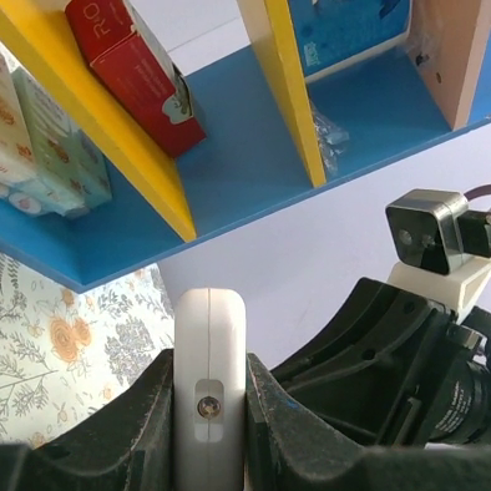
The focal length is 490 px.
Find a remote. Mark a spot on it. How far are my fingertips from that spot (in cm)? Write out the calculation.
Where the fingertips would meet: at (209, 362), depth ≈ 14.9 cm
Remote: at (208, 374), depth ≈ 10.7 cm
Ahead = object depth - fingertip depth = 10.7 - 14.9 = -4.2 cm
Right of the fingertips ≈ 0.0 cm
Down from the fingertips ≈ -0.2 cm
Total distance = √(ahead² + right² + down²) = √((-4.2)² + 0.0² + (-0.2)²) = 4.2 cm
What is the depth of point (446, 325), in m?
0.254
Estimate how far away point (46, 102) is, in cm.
43.7
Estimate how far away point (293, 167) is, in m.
0.464
